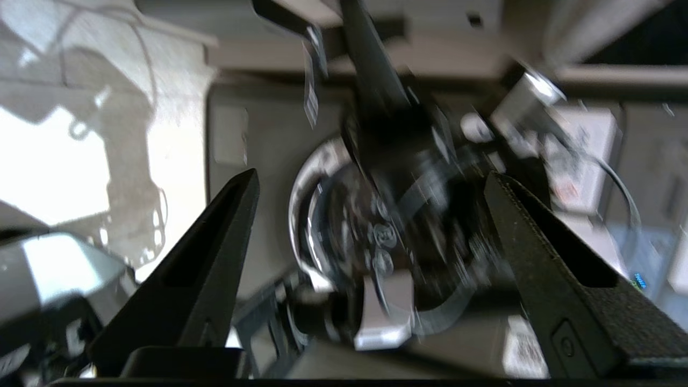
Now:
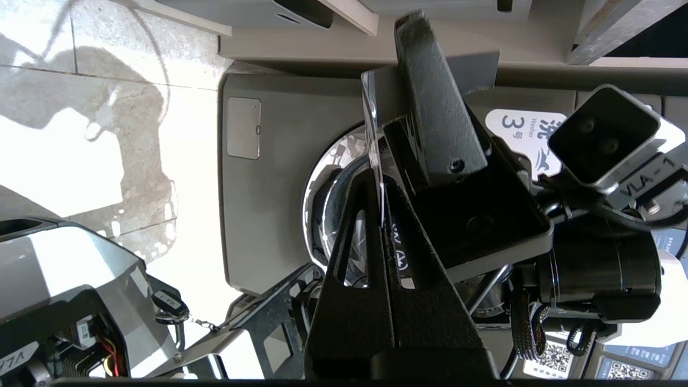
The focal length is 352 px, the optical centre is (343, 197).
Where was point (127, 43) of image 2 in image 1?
[114, 55]
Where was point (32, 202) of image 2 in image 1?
[20, 211]
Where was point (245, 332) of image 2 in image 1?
[233, 334]
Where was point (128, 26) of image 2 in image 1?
[115, 38]
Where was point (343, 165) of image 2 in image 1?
[329, 172]
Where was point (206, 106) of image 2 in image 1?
[193, 114]
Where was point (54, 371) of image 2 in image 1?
[43, 378]
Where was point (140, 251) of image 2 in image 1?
[128, 257]
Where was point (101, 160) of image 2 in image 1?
[89, 169]
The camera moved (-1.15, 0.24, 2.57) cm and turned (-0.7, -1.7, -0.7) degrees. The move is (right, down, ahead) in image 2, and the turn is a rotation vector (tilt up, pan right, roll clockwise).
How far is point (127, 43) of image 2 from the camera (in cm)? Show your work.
In image 1: (114, 55)
Lens distortion: small
With the camera's turn undone = (114, 55) rotated by (0.7, 1.7, 0.7) degrees = (129, 50)
Parallax in y = 50 − 43 = 7 px, too small to triangulate
Estimated depth ≈ 76.3 cm
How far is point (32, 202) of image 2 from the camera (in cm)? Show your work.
In image 1: (20, 211)
Lens distortion: small
With the camera's turn undone = (20, 211) rotated by (0.7, 1.7, 0.7) degrees = (39, 203)
Parallax in x = 39 − 32 = 7 px, too small to triangulate
Estimated depth ≈ 62.8 cm
